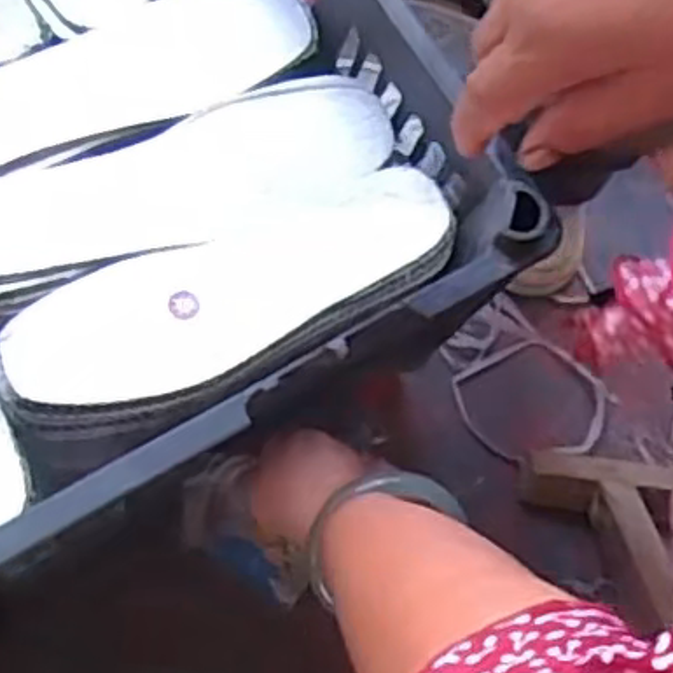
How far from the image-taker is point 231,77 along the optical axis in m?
0.510

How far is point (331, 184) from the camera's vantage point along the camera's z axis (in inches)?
19.22

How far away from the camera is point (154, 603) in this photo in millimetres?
649

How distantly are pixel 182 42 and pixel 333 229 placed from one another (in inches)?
5.47

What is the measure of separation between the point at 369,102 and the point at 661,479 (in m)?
0.352

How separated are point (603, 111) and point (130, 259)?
0.238 m

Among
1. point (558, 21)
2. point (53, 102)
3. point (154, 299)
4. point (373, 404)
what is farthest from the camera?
point (373, 404)

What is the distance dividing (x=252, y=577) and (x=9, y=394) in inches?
11.16

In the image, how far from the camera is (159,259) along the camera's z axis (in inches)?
18.13

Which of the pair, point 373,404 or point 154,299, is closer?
point 154,299

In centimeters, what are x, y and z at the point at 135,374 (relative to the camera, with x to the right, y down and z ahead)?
(-9.0, 1.7, 43.0)

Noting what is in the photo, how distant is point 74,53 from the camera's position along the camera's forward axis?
0.505 m

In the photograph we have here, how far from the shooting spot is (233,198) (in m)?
0.484

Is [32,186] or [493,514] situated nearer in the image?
[32,186]

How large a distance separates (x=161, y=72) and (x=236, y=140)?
61mm

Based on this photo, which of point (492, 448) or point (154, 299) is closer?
point (154, 299)

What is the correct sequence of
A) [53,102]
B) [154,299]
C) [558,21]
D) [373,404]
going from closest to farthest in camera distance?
1. [558,21]
2. [154,299]
3. [53,102]
4. [373,404]

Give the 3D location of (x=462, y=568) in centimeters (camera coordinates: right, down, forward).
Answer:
(4.4, 8.1, 35.7)

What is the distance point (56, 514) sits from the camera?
372 mm

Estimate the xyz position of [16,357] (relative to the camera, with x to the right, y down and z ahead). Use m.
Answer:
(-0.140, 0.009, 0.418)

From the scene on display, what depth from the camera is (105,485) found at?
37.9 cm

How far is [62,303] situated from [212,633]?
0.302m

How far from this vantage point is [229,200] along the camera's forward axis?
0.483 m
